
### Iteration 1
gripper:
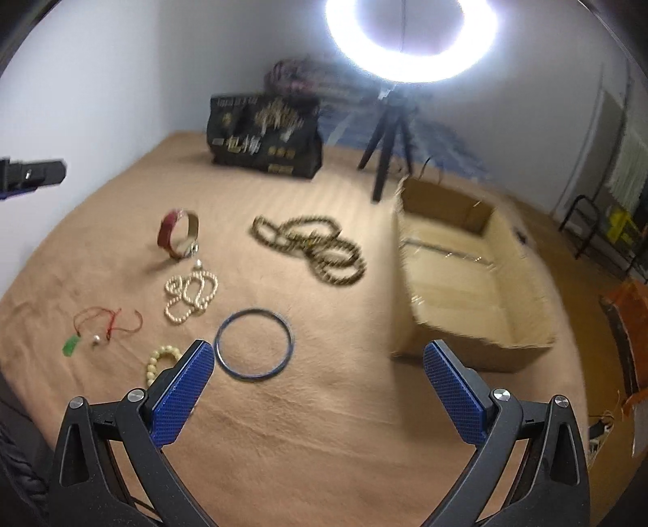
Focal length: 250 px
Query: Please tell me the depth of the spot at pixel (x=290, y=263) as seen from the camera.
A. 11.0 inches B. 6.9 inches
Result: A. 11.0 inches
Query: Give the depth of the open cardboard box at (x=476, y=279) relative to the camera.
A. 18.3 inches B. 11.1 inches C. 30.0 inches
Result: B. 11.1 inches
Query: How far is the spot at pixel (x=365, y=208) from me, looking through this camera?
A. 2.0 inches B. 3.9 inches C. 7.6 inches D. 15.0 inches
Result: D. 15.0 inches
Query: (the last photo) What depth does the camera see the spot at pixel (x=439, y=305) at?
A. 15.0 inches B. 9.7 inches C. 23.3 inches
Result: B. 9.7 inches

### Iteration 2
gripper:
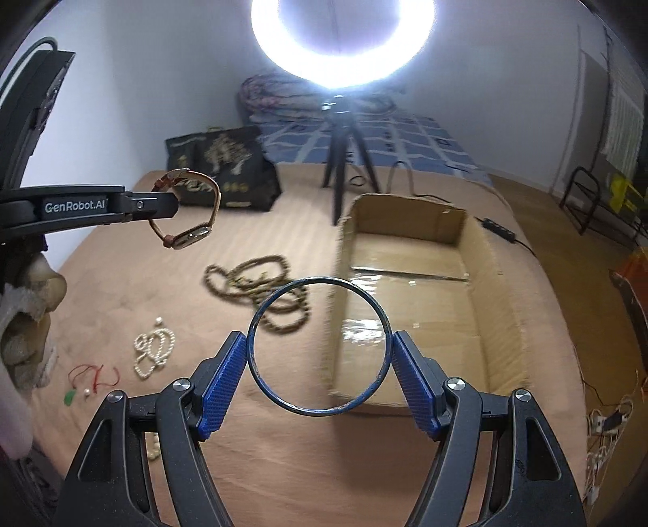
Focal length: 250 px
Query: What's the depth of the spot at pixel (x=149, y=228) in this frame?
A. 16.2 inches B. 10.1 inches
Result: A. 16.2 inches
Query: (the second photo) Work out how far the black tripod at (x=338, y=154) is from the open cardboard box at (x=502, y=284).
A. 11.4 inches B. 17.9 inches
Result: A. 11.4 inches

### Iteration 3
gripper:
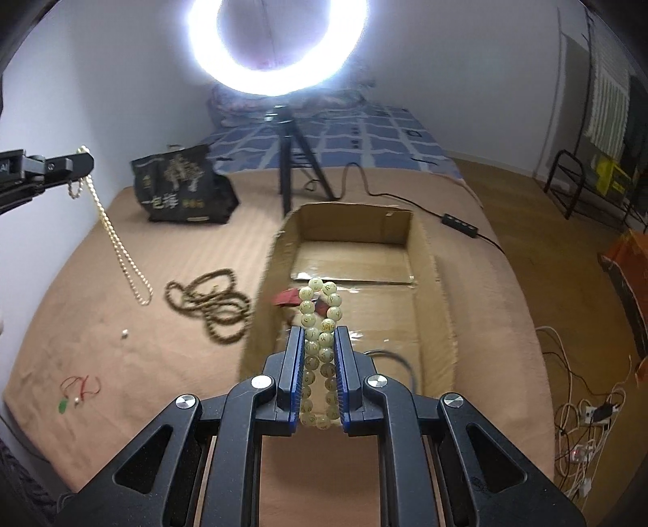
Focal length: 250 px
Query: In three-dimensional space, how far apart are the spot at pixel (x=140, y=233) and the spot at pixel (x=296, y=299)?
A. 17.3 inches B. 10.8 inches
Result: A. 17.3 inches
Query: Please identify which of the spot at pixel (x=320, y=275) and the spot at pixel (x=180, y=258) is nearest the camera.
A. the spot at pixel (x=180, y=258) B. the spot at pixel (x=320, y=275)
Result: B. the spot at pixel (x=320, y=275)
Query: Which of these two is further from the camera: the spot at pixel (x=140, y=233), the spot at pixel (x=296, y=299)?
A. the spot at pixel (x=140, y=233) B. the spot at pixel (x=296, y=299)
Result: A. the spot at pixel (x=140, y=233)

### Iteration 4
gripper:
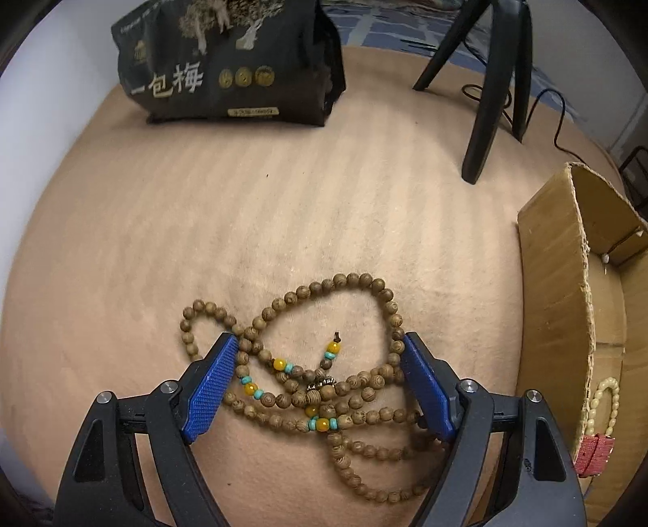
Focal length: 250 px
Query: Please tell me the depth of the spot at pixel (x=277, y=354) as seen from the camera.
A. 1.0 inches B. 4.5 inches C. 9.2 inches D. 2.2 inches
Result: B. 4.5 inches
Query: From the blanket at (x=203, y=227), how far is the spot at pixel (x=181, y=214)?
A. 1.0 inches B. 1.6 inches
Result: A. 1.0 inches
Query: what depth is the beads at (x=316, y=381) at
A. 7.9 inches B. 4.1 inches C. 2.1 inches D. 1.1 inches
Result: B. 4.1 inches

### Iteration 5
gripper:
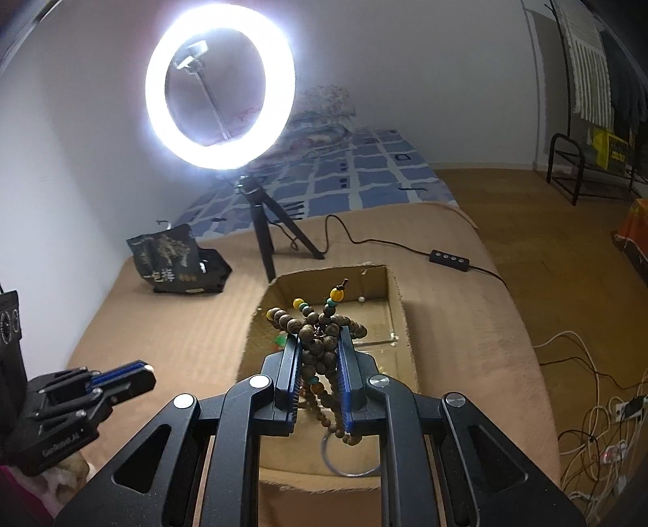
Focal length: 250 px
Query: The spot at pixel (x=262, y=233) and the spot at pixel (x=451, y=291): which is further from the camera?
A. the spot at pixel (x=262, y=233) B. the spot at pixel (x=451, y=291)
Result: A. the spot at pixel (x=262, y=233)
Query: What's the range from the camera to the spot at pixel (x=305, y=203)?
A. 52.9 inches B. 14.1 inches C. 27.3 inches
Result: C. 27.3 inches
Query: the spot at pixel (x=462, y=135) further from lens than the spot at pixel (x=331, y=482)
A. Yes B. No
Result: A. Yes
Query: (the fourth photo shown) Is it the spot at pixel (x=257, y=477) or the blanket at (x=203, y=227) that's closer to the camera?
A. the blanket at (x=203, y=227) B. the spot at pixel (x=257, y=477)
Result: B. the spot at pixel (x=257, y=477)
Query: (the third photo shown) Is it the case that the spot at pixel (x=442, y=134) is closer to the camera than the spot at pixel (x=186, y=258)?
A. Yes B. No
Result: B. No
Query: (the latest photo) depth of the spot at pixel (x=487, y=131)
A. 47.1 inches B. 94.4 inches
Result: A. 47.1 inches
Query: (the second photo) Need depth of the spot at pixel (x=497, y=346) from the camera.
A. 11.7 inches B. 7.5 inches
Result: B. 7.5 inches
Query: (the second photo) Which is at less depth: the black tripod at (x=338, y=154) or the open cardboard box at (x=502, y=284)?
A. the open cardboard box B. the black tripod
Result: A. the open cardboard box
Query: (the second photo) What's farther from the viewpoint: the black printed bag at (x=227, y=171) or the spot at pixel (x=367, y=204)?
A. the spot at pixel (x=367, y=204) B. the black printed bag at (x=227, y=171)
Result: B. the black printed bag at (x=227, y=171)
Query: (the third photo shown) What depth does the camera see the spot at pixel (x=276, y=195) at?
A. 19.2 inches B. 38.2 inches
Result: A. 19.2 inches
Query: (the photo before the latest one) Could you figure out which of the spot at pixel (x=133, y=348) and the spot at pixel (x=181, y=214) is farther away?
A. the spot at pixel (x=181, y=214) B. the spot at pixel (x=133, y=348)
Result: A. the spot at pixel (x=181, y=214)
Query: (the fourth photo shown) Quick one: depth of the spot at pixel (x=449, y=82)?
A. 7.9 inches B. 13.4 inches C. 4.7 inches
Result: A. 7.9 inches
